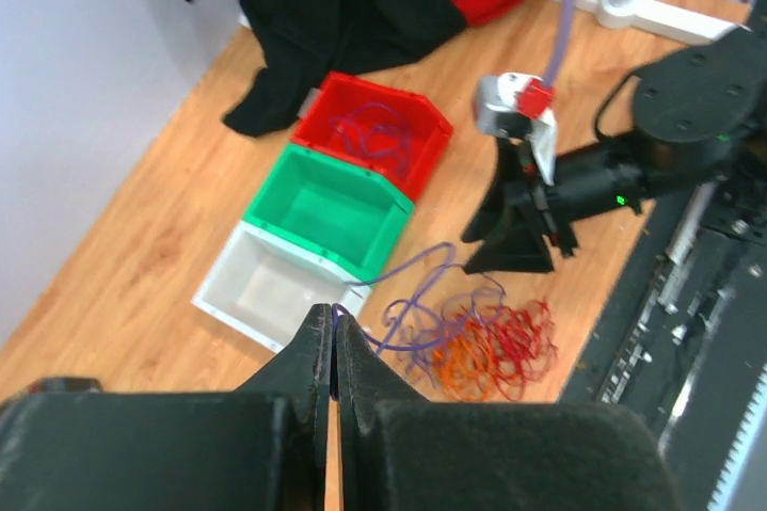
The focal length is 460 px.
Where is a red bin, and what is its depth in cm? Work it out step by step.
Location: (373, 125)
Endpoints: (317, 99), (439, 159)
Apparent size = sqrt((439 - 317)**2 + (159 - 99)**2) = 136 px
Real size ~ 18.3 cm
Distance from the camera = focal length * real size / apparent size = 460 * 18.3 / 136 = 61.9 cm
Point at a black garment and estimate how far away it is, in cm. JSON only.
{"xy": [349, 36], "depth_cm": 71.6}
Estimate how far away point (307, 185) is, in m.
0.66
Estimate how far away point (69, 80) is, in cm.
61.2
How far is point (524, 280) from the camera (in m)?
0.55
